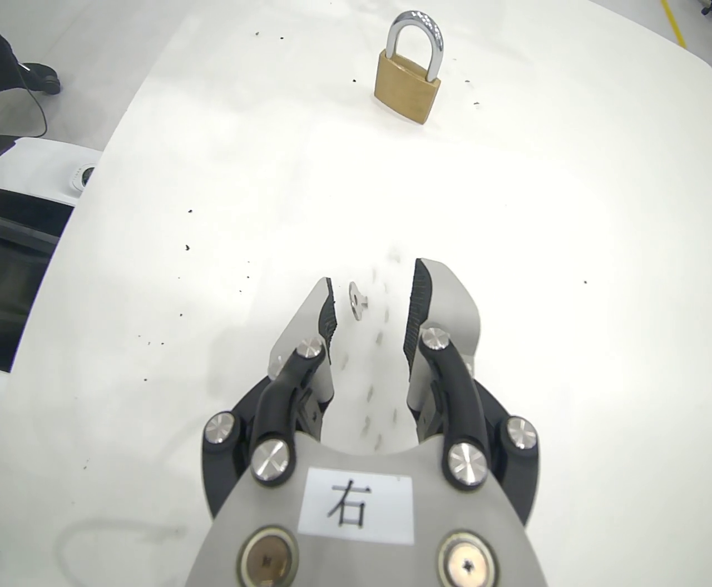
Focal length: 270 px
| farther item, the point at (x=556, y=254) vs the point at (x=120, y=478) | The point at (x=556, y=254) |
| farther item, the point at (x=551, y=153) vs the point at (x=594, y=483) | The point at (x=551, y=153) |
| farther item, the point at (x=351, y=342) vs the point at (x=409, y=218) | The point at (x=409, y=218) |
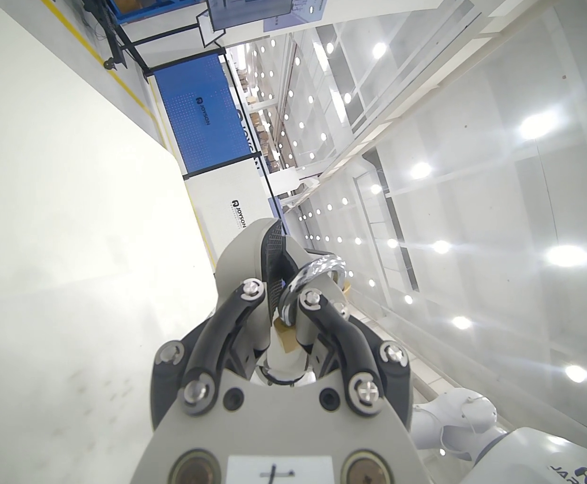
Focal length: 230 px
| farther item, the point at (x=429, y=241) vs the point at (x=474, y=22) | The point at (x=429, y=241) |
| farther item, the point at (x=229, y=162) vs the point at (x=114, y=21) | The point at (x=229, y=162) |
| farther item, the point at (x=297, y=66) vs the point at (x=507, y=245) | The point at (x=297, y=66) |
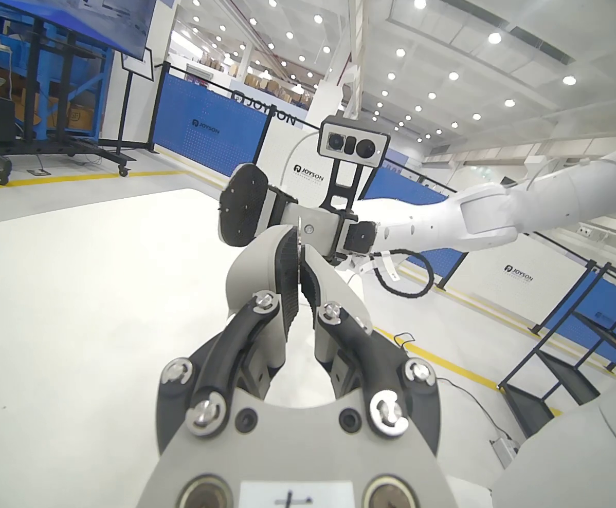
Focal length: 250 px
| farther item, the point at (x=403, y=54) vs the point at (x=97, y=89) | The point at (x=403, y=54) |
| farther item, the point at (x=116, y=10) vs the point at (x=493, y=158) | The point at (x=493, y=158) |
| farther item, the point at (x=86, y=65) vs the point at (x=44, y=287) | The point at (x=86, y=65) |
